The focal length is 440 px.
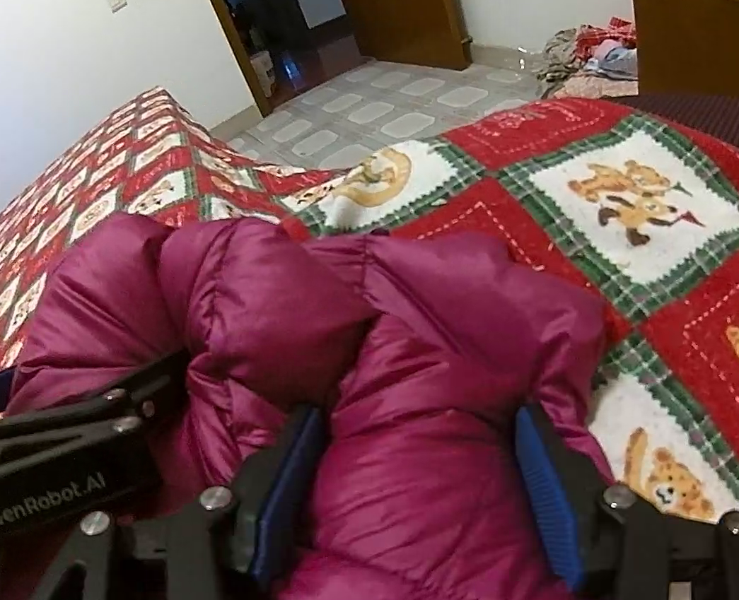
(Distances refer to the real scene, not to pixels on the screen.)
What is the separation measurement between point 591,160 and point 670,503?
15.5 centimetres

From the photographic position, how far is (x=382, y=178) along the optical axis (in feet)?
0.721

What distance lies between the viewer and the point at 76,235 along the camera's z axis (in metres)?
0.431

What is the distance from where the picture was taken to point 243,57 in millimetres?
2071

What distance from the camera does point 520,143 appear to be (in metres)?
0.202

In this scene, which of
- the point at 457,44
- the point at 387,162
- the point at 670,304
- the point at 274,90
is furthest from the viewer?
the point at 274,90

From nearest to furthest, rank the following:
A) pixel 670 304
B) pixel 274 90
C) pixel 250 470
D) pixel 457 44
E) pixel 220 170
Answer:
pixel 250 470
pixel 670 304
pixel 220 170
pixel 457 44
pixel 274 90

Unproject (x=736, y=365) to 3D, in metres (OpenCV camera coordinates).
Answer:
(0.119, 0.021, 0.103)

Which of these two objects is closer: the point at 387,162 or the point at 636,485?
the point at 636,485

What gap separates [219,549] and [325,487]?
31mm

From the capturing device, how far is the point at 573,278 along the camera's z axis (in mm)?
148

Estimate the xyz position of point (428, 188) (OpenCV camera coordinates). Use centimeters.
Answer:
(2.7, -5.3, 20.2)

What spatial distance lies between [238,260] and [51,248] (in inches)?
19.84

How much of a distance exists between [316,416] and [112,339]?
90 mm

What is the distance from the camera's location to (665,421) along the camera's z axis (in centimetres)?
10.4

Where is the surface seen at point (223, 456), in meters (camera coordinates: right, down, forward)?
(-0.044, 0.046, 0.118)

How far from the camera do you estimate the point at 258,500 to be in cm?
7.6

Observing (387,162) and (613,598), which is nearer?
(613,598)

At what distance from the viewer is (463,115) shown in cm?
156.5

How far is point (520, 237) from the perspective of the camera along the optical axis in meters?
0.167

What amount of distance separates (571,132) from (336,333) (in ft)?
0.553

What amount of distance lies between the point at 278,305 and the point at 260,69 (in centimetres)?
272.3

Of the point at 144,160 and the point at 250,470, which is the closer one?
the point at 250,470
